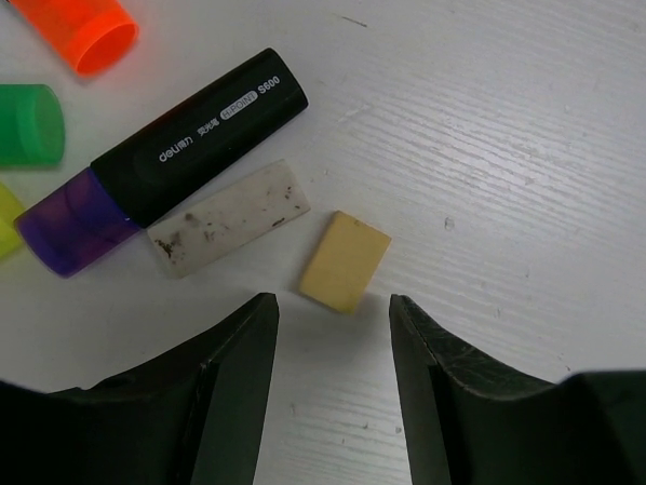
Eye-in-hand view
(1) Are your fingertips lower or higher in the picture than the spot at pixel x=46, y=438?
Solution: higher
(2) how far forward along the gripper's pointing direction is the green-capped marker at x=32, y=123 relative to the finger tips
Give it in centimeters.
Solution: approximately 3.6 centimeters
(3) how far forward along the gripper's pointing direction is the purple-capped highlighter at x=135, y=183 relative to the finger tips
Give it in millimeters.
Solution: approximately 24 millimeters
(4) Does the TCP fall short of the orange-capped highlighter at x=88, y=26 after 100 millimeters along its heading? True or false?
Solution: false
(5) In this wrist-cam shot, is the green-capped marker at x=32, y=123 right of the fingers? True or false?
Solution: false
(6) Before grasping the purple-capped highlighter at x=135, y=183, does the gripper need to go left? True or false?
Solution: true
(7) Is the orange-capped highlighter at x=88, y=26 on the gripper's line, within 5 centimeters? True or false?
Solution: false
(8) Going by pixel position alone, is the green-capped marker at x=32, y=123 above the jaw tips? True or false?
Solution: true
